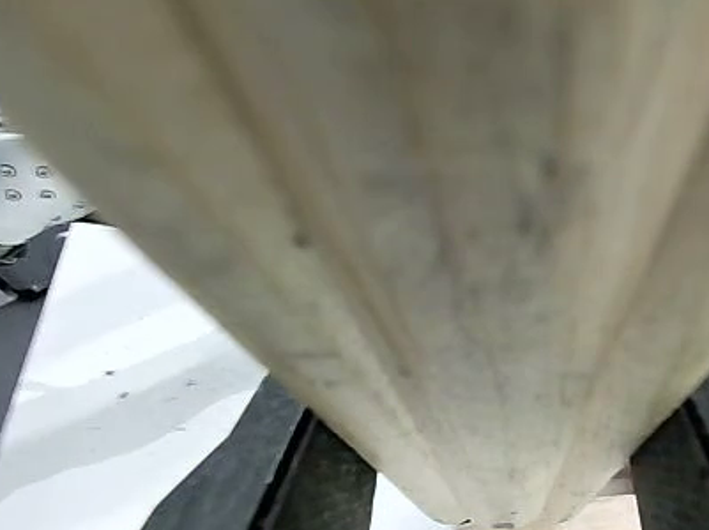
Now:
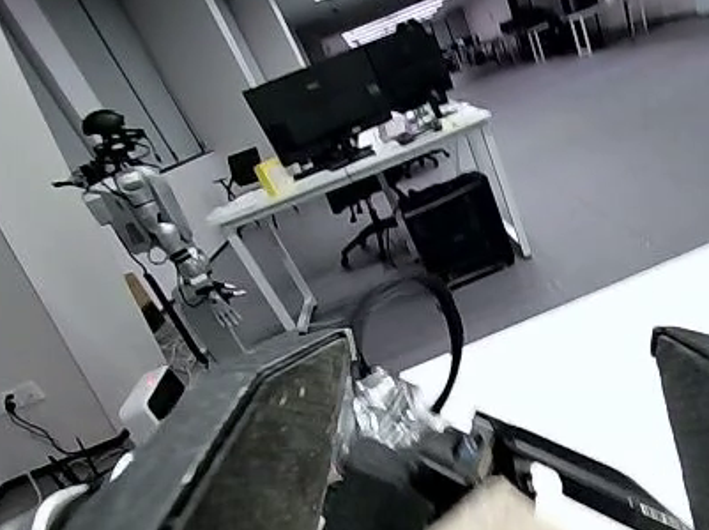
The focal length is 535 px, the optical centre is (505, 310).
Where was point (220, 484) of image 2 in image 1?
on the gripper
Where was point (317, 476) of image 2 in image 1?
on the gripper
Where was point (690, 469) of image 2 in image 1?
on the gripper
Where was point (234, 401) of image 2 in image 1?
on the gripper
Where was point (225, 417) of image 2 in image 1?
on the gripper
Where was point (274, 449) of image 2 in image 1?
on the gripper
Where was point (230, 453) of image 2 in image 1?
on the gripper
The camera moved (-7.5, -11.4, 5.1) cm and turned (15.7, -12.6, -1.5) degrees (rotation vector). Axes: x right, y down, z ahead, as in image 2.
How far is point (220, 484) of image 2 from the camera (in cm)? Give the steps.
In image 1: it moves with the camera, so can't triangulate
Depth by eye ≈ 6.1 cm
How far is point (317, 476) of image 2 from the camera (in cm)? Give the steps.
In image 1: it moves with the camera, so can't triangulate
Depth by eye ≈ 8.6 cm
